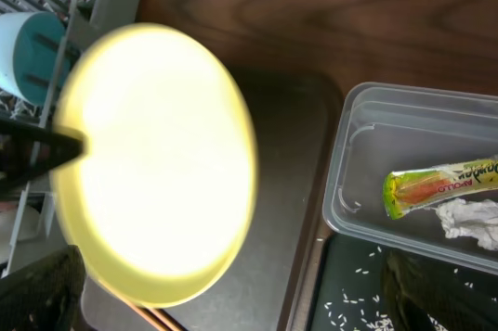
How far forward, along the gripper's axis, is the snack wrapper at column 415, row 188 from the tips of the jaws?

198 mm ahead.

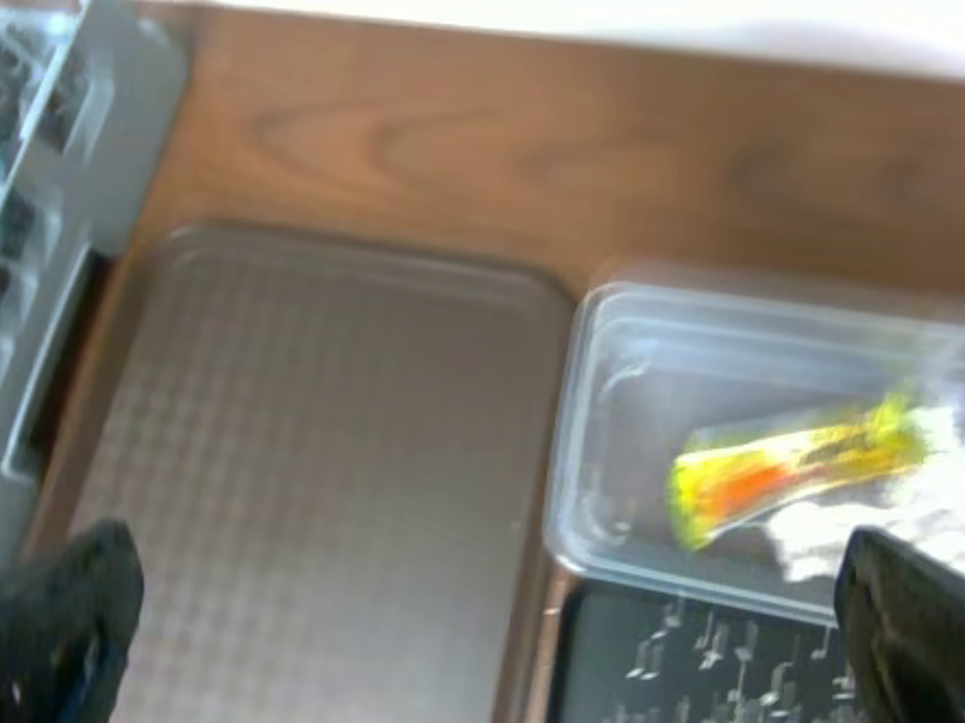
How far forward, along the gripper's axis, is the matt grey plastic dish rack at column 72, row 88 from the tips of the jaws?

371 mm ahead.

